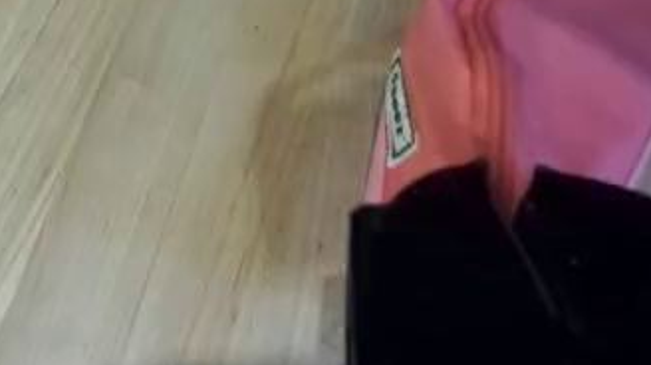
the point at 296,74 camera depth ... 0.29 m
the point at 644,147 distance to camera ... 0.25 m
the point at 209,278 depth from viewpoint ... 0.27 m
depth at the point at 120,104 ... 0.29 m
the point at 116,147 depth ... 0.28 m
